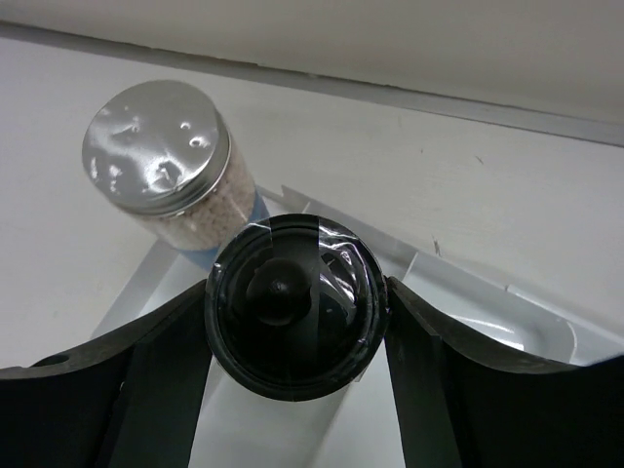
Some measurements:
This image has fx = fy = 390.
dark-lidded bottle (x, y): x=296, y=305
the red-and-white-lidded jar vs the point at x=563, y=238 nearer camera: no red-and-white-lidded jar in this image
